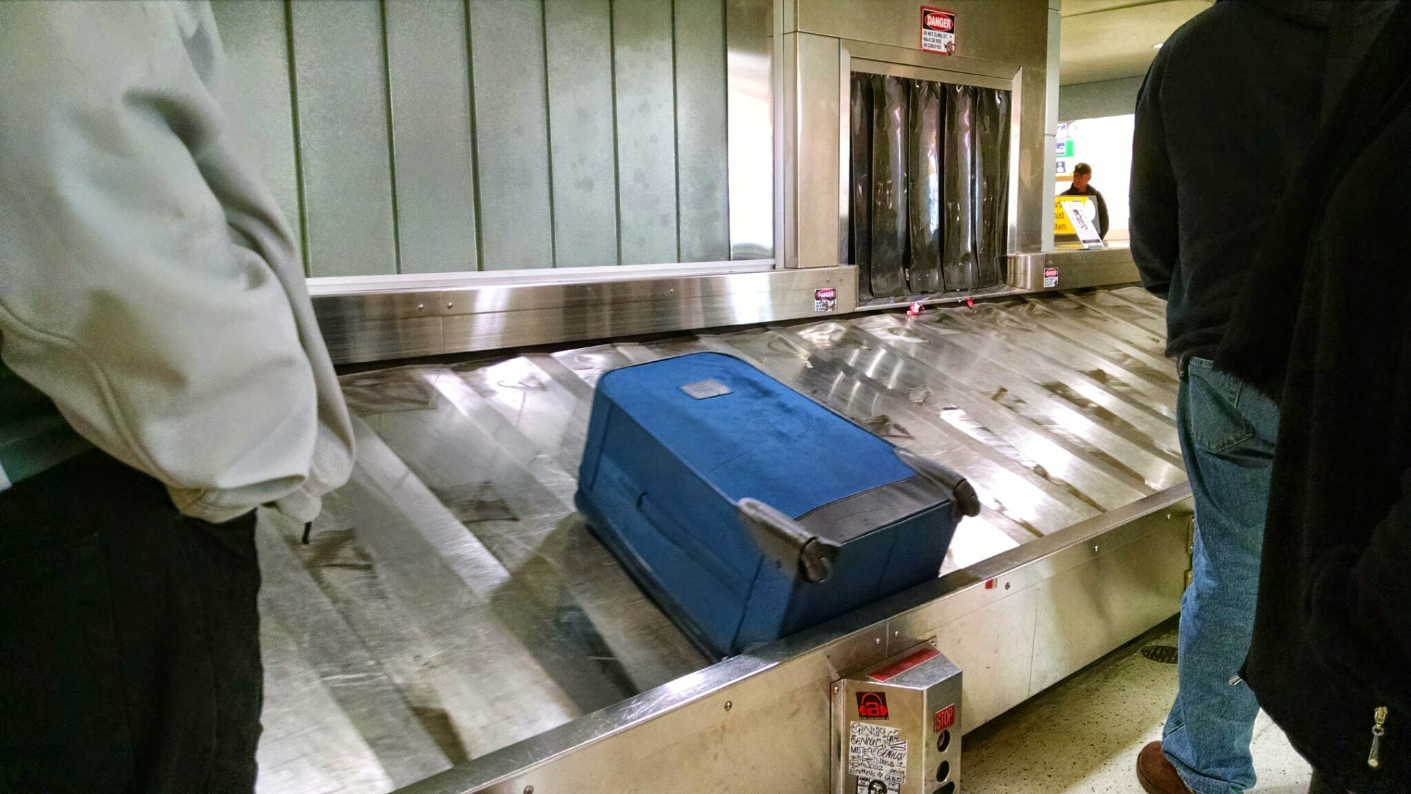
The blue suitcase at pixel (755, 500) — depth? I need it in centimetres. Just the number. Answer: 184.4
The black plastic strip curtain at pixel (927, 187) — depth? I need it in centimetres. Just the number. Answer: 412.6
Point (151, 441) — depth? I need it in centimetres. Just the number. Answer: 107.2
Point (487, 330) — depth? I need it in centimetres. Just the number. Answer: 292.1
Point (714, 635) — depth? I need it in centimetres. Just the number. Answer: 197.1
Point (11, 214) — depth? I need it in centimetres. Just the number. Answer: 103.7
